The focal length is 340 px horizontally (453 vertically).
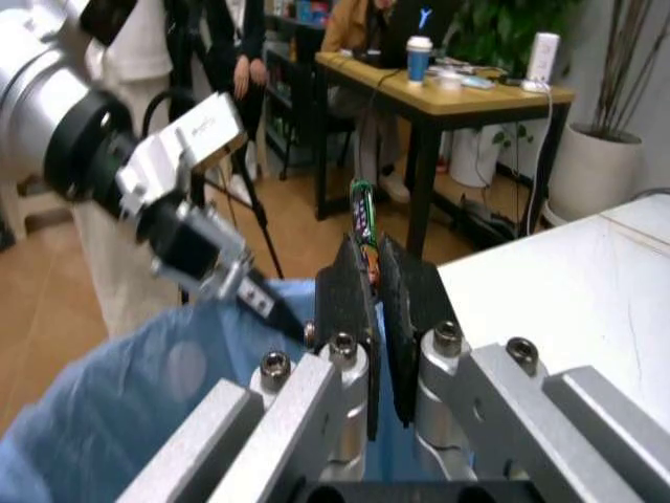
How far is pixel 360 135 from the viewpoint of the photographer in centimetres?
199.0

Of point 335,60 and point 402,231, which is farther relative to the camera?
point 402,231

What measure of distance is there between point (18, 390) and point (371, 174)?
1.784m

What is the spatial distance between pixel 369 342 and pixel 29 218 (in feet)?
8.981

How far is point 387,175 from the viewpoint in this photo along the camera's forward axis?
2.136 metres

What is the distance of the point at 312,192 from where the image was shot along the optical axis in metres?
2.411

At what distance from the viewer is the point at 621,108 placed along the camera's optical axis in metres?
2.008

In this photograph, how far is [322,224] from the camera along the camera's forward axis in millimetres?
2099

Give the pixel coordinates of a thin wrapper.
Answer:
[361, 215]

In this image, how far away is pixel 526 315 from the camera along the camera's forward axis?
1.119 feet

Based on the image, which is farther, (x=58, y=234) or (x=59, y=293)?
(x=58, y=234)

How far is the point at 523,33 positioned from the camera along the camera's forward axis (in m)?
2.092

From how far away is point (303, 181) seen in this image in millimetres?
2535

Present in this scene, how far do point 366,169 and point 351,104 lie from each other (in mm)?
299

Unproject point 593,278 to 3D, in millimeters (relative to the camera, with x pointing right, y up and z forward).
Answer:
(307, -21, 395)

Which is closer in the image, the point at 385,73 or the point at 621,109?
the point at 385,73

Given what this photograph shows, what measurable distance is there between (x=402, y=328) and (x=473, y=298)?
29.1 cm

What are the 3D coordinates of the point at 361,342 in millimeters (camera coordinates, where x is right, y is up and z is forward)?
(8, -18, 92)
